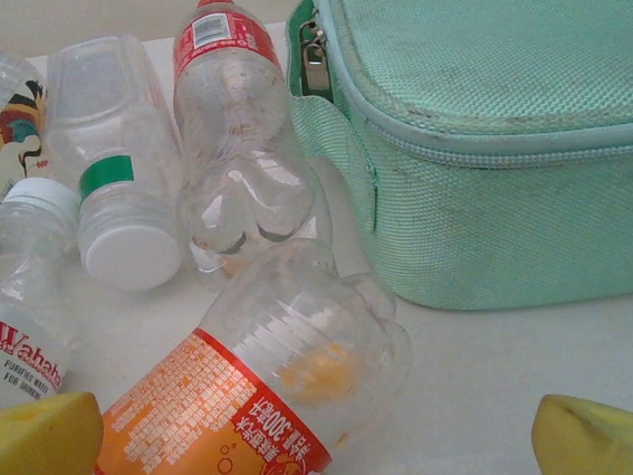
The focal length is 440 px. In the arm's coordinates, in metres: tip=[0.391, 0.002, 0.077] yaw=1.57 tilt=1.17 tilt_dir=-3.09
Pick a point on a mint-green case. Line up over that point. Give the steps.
Mint-green case: pixel (491, 160)
Spot straight below the gripper: (328, 460)
Gap right in the picture ≈ 0.050 m
Gap up in the picture ≈ 0.065 m
Picture right, in the arm's axes = (cos(yaw), sin(yaw)) = (cos(1.57), sin(1.57)) = (0.001, 1.000)
Picture up, in the arm's axes = (-sin(yaw), cos(yaw)) = (-1.000, 0.001)
Move = gap right · picture right + gap up · picture up = 0.050 · (0.001, 1.000) + 0.065 · (-1.000, 0.001) = (-0.065, 0.050) m
Goal = tip + move = (0.391, 0.002) + (-0.065, 0.050) = (0.326, 0.052) m
Length of the move = √((-0.065)² + 0.050²) = 0.082 m
Lined up before the move (within 0.02 m)? 0.082 ≥ 0.02, so no
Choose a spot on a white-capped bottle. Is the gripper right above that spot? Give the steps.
White-capped bottle: pixel (122, 205)
Spot straight below the gripper: (328, 460)
Gap right in the picture ≈ -0.083 m
Gap up in the picture ≈ 0.098 m
Picture right, in the arm's axes = (cos(yaw), sin(yaw)) = (cos(1.57), sin(1.57)) = (0.001, 1.000)
Picture up, in the arm's axes = (-sin(yaw), cos(yaw)) = (-1.000, 0.001)
Move = gap right · picture right + gap up · picture up = -0.083 · (0.001, 1.000) + 0.098 · (-1.000, 0.001) = (-0.098, -0.083) m
Goal = tip + move = (0.391, 0.002) + (-0.098, -0.083) = (0.293, -0.081) m
Length of the move = √((-0.098)² + (-0.083)²) = 0.128 m
Lined up (within 0.02 m)? 0.128 ≥ 0.02, so no
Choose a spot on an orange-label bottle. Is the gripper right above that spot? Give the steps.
Orange-label bottle: pixel (257, 417)
Spot straight below the gripper: (328, 460)
Gap right in the picture ≈ -0.016 m
Gap up in the picture ≈ 0.006 m
Picture right, in the arm's axes = (cos(yaw), sin(yaw)) = (cos(1.57), sin(1.57)) = (0.001, 1.000)
Picture up, in the arm's axes = (-sin(yaw), cos(yaw)) = (-1.000, 0.001)
Move = gap right · picture right + gap up · picture up = -0.016 · (0.001, 1.000) + 0.006 · (-1.000, 0.001) = (-0.006, -0.016) m
Goal = tip + move = (0.391, 0.002) + (-0.006, -0.016) = (0.385, -0.014) m
Length of the move = √((-0.006)² + (-0.016)²) = 0.017 m
Lined up (within 0.02 m)? 0.017 < 0.02, so yes
